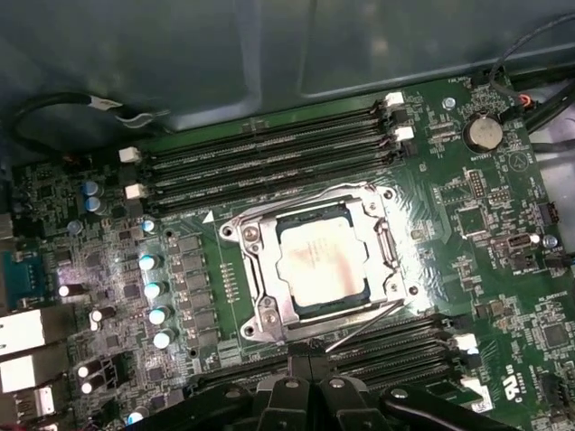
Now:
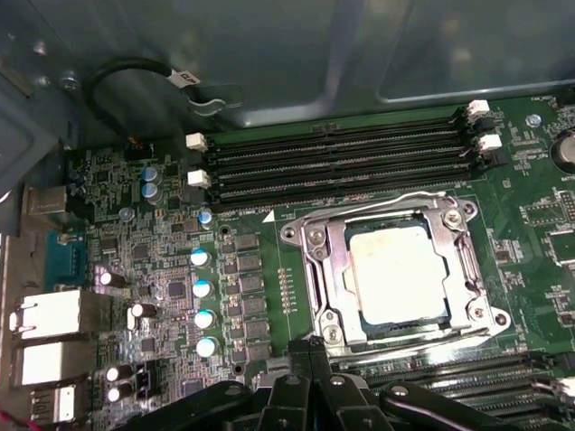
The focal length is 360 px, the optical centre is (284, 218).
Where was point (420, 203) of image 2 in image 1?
[345, 193]
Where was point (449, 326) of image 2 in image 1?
[369, 301]
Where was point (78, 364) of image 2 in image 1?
[51, 367]
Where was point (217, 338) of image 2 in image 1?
[172, 329]
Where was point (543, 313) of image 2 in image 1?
[449, 281]
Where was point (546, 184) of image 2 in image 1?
[457, 165]
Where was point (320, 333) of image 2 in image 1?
[260, 317]
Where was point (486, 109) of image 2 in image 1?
[400, 102]
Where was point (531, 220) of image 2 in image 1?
[443, 200]
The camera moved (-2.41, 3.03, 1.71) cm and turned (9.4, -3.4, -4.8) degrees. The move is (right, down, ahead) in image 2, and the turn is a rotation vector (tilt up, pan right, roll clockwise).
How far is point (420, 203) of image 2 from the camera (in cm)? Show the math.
Match in image 1: (345, 193)
Lens distortion: small
With the camera's turn undone = (345, 193) rotated by (-9.4, 3.4, 4.8) degrees = (367, 258)
Shift in y = 258 - 203 = 55 px
Pixels from centre = 258 - 218 = 40 px
Depth = (focal length · move down - pixels from centre · move ahead) / shift = (360 · 3.03 - 40 · 1.71) / 55 = (1090.8 - 68.4) / 55 = 1022.4 / 55 = 18.6 cm
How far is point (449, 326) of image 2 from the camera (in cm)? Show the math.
Match in image 1: (369, 301)
Lens distortion: small
With the camera's turn undone = (369, 301) rotated by (-9.4, 3.4, 4.8) degrees = (387, 377)
Shift in x = 387 - 449 = -62 px
Pixels from centre = 387 - 284 = 103 px
Depth = (focal length · move right - pixels from centre · move ahead) / shift = (360 · (-2.41) - 103 · 1.71) / (-62) = (-867.6 - 176.13) / (-62) = -1043.73 / (-62) = 16.8 cm
